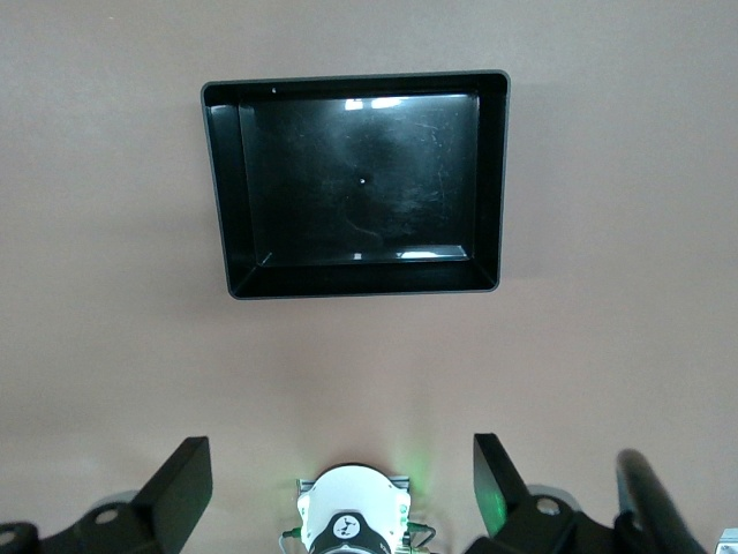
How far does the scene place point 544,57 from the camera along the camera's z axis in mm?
530

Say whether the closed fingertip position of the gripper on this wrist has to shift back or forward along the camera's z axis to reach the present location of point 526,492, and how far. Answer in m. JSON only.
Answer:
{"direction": "back", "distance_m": 0.048}

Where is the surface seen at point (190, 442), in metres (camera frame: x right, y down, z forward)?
(-0.059, 0.053, 0.144)

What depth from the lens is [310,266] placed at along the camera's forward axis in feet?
2.03

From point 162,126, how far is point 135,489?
1.984ft

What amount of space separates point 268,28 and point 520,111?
0.32 m

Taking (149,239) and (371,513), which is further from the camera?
(371,513)

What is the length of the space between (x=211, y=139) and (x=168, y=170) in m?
0.15

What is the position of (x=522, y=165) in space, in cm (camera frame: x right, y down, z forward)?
(19.4, -14.5, 57.2)

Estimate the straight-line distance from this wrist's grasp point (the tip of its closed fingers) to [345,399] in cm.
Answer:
54.1

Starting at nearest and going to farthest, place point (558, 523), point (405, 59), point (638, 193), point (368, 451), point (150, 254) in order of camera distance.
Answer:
point (558, 523) < point (405, 59) < point (638, 193) < point (150, 254) < point (368, 451)

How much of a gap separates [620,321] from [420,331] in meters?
0.29

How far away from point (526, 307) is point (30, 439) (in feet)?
2.68

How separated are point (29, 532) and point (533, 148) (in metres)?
0.59

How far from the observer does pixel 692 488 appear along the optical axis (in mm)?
730

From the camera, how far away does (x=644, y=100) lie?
54.2 centimetres

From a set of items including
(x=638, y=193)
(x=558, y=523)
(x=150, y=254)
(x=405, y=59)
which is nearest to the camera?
(x=558, y=523)

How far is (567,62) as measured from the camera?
0.53 meters

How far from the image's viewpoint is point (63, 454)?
2.416 ft

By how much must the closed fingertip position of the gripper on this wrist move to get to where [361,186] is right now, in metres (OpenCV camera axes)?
(-0.003, -0.181, 0.422)

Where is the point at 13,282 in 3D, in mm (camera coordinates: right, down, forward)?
(-519, 5, 639)

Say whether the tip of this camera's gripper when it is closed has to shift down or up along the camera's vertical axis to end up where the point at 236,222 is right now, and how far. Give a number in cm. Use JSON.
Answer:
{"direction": "up", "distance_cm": 12.9}

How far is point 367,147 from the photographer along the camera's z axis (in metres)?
0.57

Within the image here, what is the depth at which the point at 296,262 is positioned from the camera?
62.1 cm

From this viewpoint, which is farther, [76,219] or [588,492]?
[588,492]

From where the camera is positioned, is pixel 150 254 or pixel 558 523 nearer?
pixel 558 523

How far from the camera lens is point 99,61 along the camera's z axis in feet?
1.78
